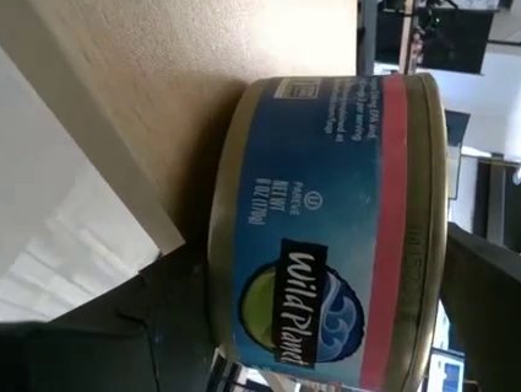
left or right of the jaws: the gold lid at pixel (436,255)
right

